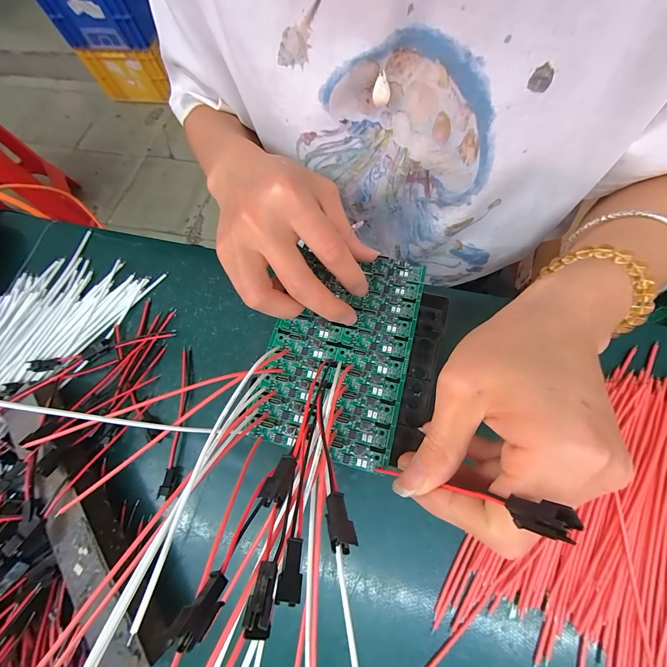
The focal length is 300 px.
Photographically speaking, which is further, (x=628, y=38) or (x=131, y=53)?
(x=131, y=53)

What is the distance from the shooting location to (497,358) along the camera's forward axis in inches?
4.92

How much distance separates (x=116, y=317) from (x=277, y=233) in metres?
0.168

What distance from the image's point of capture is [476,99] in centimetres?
16.0

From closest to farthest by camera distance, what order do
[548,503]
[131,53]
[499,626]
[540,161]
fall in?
[548,503] → [499,626] → [540,161] → [131,53]

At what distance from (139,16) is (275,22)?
160.5 cm

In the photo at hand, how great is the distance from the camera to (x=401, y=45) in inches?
6.31

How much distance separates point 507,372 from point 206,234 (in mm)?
1270

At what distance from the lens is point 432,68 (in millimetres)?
161

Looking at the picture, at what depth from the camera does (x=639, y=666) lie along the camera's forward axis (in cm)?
15.2

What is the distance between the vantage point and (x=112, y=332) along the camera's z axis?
0.237 metres

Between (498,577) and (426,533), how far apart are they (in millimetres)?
42

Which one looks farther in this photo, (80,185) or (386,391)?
(80,185)

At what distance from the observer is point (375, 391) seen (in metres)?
0.187

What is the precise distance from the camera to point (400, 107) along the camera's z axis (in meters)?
0.184

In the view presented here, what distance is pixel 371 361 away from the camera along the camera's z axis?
19.3 centimetres

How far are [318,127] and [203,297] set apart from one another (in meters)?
0.153

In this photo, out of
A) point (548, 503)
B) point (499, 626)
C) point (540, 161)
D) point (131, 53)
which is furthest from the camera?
point (131, 53)

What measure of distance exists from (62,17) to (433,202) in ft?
6.035

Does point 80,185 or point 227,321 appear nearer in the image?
point 227,321

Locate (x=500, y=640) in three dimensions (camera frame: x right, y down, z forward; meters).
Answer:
(0.090, 0.165, 0.161)

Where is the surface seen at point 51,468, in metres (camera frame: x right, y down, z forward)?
(-0.171, 0.081, 0.181)

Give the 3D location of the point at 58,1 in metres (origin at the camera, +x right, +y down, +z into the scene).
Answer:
(-1.031, -1.245, 1.123)
